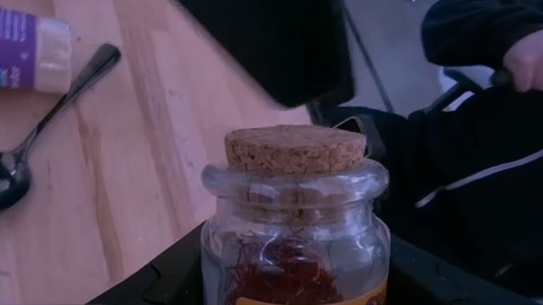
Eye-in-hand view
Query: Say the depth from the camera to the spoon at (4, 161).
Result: Approximately 18.6cm.
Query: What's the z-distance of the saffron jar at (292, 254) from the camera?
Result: Roughly 6.1cm.
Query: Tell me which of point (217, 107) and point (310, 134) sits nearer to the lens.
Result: Should be point (310, 134).
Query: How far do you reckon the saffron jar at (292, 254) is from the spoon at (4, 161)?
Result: My estimate is 20.1cm.
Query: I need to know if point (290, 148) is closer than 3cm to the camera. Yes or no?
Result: no
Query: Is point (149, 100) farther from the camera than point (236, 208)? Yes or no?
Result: yes
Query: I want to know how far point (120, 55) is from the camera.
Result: Around 27.3cm.
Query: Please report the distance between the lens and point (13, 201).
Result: Around 17.9cm.
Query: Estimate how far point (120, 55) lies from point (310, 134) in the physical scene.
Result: That's roughly 24.7cm.
